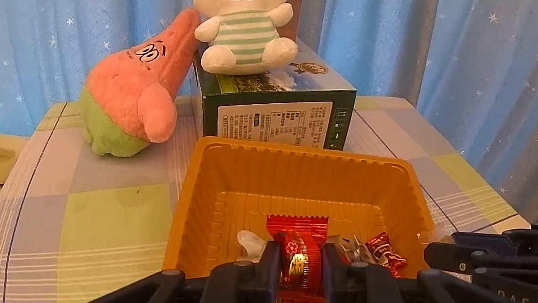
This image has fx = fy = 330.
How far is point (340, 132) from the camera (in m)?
0.47
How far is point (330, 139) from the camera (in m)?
0.47
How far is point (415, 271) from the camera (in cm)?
33.4
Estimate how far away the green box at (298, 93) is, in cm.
43.4
